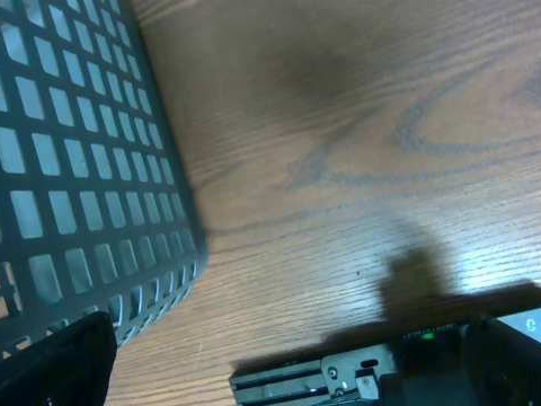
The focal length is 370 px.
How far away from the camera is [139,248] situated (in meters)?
0.271

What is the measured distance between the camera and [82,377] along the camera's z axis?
0.086 m

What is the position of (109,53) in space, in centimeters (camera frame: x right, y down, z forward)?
(-14.0, -13.0, 32.3)

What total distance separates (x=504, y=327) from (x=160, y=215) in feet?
0.924

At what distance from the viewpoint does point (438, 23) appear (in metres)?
0.318

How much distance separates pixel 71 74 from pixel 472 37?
0.325 meters

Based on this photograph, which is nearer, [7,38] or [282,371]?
[7,38]

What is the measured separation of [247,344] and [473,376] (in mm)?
330

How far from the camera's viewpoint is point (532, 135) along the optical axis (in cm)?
30.1

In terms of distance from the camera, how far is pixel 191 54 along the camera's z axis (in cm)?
39.3

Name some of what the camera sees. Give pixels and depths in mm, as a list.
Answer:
- black rail (277, 385): 359 mm

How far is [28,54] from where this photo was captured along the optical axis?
228 millimetres

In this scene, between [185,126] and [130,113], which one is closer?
[130,113]

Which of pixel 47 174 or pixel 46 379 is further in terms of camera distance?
pixel 47 174

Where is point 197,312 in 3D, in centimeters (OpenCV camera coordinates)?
(-8.0, 12.1, 40.7)

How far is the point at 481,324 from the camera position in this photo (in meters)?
0.084

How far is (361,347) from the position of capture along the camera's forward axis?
1.157ft

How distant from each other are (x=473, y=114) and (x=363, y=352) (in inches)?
9.19
